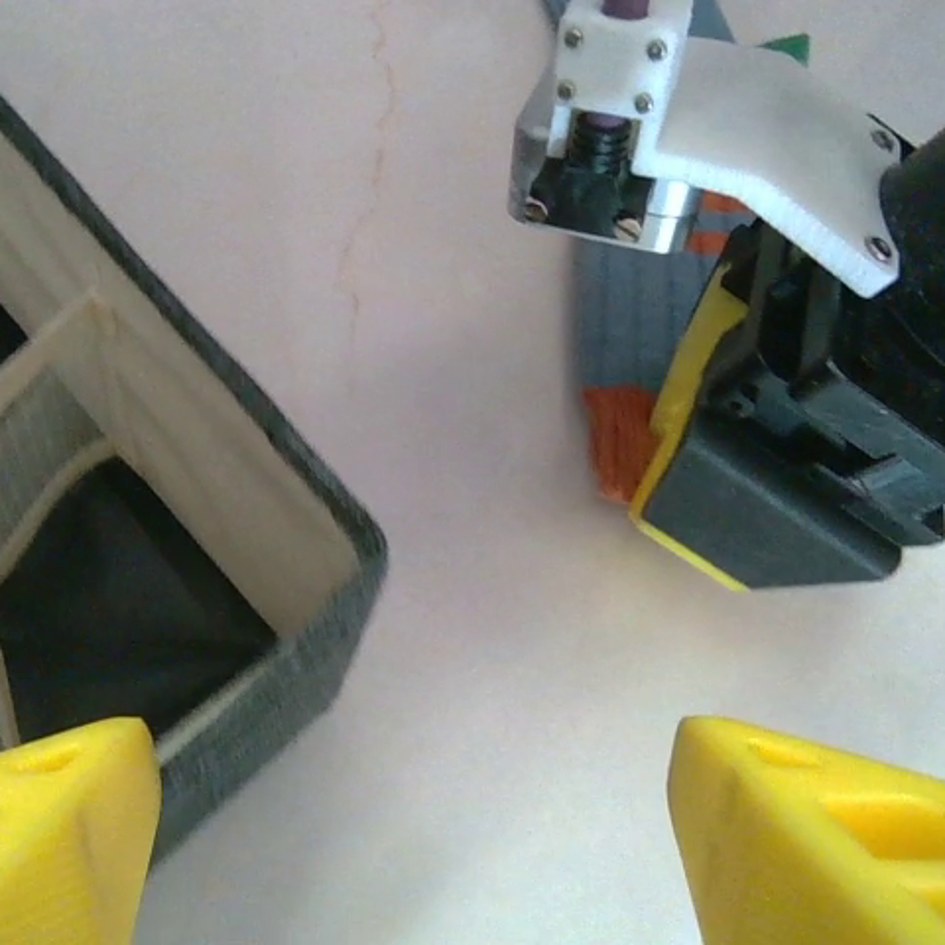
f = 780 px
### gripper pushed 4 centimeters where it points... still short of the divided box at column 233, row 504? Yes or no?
Yes.

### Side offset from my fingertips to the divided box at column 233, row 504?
4 centimeters left, more or less.

